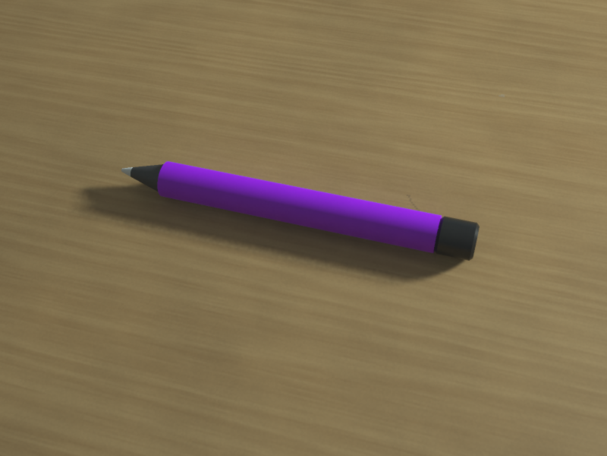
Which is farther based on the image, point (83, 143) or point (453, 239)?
point (83, 143)

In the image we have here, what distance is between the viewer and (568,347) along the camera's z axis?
230 millimetres

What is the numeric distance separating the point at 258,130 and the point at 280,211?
1.87 inches

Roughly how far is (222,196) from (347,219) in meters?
0.043

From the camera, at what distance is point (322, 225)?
253 mm

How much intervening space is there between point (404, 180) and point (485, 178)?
0.092ft

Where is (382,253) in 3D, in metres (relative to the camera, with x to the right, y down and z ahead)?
(0.026, 0.008, 0.254)

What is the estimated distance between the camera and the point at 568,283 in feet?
0.797

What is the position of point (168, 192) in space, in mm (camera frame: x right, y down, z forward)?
(-46, -12, 265)

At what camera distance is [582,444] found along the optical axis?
8.39 inches

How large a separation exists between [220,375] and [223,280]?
0.034 metres

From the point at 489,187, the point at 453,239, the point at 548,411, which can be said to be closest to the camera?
the point at 548,411

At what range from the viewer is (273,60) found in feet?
1.022

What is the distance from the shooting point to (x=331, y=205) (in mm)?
251

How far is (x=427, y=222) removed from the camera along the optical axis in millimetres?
245

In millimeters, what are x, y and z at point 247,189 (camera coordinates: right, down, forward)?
(-19, -13, 257)

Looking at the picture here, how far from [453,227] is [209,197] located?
82 mm

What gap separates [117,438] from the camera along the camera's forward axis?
222 millimetres

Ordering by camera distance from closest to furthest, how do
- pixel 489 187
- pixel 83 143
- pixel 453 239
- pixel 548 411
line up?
pixel 548 411 → pixel 453 239 → pixel 489 187 → pixel 83 143

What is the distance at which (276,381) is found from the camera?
0.229 metres

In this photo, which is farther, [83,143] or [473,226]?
[83,143]

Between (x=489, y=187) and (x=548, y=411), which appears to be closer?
(x=548, y=411)
